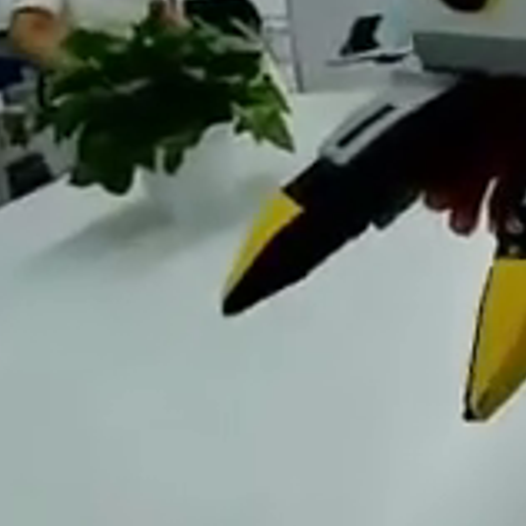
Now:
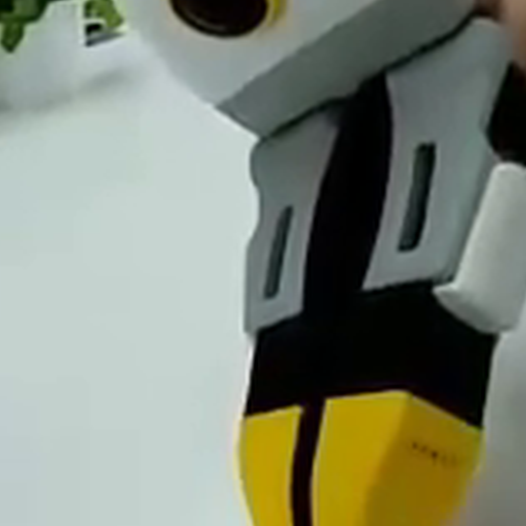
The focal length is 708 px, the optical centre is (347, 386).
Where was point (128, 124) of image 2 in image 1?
hidden
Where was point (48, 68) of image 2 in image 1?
[207, 185]
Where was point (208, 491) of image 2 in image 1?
out of view
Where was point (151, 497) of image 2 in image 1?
out of view
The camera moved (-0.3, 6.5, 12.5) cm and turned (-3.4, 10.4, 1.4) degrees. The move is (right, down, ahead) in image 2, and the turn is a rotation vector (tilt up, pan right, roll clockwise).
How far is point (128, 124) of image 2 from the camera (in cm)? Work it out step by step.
In image 1: hidden, so can't triangulate
Estimated depth: about 59.9 cm
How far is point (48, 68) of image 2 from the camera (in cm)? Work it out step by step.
In image 1: (207, 185)
Lens distortion: too large to triangulate
Estimated depth: about 74.7 cm
